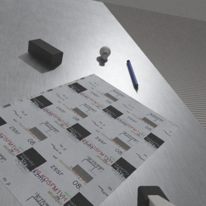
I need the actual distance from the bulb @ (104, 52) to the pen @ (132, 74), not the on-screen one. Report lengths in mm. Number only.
90

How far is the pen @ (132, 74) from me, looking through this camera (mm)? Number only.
562

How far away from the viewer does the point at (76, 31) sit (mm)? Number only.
726

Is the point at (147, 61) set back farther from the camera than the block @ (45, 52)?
Yep

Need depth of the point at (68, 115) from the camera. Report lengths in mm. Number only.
398

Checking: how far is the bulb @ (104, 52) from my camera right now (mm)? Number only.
594

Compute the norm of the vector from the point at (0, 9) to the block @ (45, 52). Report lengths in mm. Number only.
337

